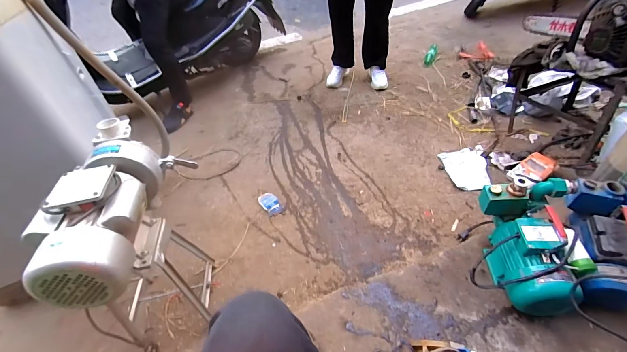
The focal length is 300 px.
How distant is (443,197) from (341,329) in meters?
0.67

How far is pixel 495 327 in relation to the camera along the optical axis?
0.73 meters

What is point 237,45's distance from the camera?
2047 mm

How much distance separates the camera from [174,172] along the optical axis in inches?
58.49

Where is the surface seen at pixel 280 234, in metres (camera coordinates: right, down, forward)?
(-0.126, 0.222, 1.140)

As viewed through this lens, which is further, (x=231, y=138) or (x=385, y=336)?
(x=231, y=138)

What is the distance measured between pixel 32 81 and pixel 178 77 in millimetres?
997

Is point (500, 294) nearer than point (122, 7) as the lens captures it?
Yes

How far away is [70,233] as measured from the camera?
0.57 metres

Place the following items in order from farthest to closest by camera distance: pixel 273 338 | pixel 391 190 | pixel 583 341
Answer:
pixel 391 190
pixel 583 341
pixel 273 338

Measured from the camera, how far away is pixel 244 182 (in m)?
1.38

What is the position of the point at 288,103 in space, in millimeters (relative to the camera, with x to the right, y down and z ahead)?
(-155, -446, 1860)

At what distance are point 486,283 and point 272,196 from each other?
2.683ft

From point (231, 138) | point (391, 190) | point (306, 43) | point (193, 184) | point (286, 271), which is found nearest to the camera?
point (286, 271)

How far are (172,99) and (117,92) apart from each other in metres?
0.58

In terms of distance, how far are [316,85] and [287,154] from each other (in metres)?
0.68

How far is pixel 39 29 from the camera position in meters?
0.89

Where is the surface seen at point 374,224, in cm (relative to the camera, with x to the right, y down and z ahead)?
(22.6, 17.9, 112.3)

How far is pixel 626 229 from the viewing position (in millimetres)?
698

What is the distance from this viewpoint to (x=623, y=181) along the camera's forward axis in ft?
2.72

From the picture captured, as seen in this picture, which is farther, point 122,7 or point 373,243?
point 122,7

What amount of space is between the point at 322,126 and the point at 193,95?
3.015ft

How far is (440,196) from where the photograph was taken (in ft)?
3.89
